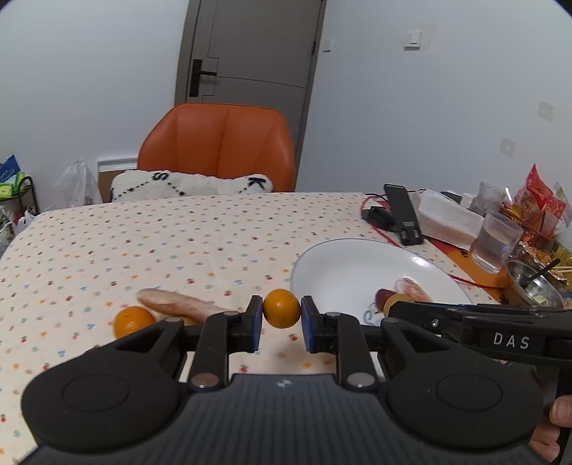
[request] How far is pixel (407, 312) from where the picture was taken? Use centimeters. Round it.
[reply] I'd estimate 15 cm.
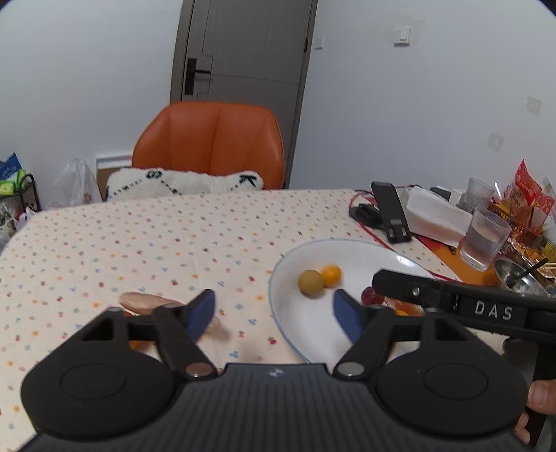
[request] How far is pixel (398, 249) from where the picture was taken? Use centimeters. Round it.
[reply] I'd estimate 39 cm.
